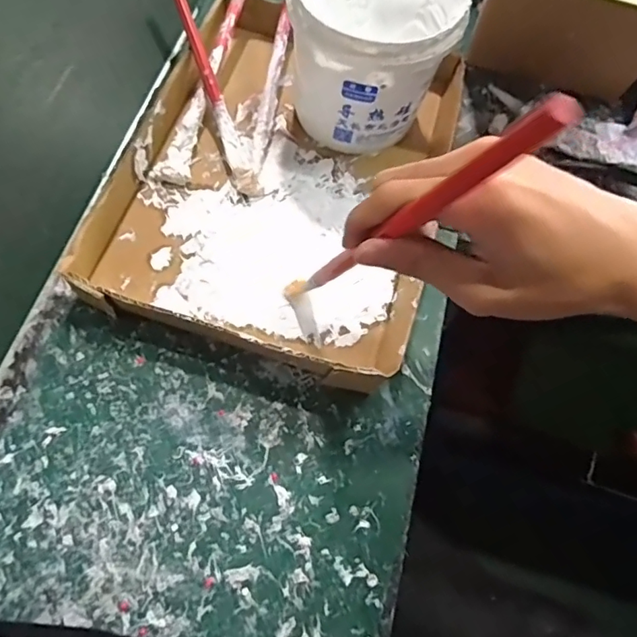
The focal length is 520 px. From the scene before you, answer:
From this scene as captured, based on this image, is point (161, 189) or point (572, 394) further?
point (572, 394)

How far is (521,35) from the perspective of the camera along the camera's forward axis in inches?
17.11

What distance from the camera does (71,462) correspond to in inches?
12.95

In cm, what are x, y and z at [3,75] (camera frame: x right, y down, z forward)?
(-67.9, -52.3, 104.5)

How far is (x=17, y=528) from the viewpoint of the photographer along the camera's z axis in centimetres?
31.3

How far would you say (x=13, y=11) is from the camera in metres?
1.01

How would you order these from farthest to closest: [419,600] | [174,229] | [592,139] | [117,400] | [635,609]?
[635,609], [419,600], [592,139], [174,229], [117,400]

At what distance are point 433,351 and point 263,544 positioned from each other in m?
0.17

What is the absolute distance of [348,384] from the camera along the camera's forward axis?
0.36m

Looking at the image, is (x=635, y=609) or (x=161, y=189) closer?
(x=161, y=189)

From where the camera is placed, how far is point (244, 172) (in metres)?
0.40

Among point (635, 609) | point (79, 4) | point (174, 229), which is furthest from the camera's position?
point (79, 4)

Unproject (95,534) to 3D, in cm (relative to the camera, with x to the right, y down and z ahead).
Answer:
(-13.4, 12.9, 31.6)

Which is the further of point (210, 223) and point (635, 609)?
point (635, 609)

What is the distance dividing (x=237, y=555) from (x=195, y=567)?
0.98 inches

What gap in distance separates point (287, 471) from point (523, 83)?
40.8cm

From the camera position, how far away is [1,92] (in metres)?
1.05

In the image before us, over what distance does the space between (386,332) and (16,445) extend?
0.26 metres

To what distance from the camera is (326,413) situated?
1.156ft

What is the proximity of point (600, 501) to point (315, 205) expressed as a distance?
807mm

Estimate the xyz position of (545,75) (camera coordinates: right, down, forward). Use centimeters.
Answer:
(20.5, -22.1, 46.8)

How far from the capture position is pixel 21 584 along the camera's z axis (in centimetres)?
30.4

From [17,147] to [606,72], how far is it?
1140 mm
